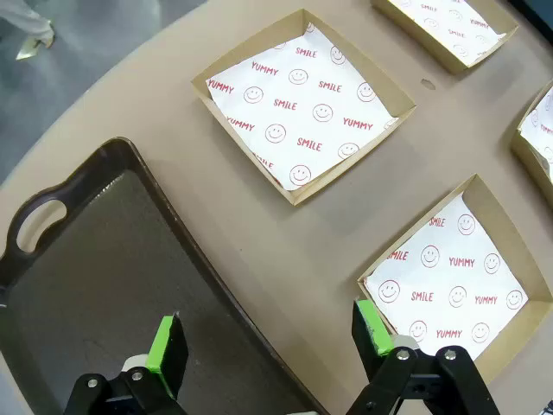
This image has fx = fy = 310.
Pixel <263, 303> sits 24.4cm from the camera.
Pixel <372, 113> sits 25.6cm from the camera.
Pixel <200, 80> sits 25.3cm from the camera.
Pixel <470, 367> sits 7.5cm from the camera.
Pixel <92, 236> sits 26.7cm from the camera.
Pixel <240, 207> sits 25.9cm from the camera.
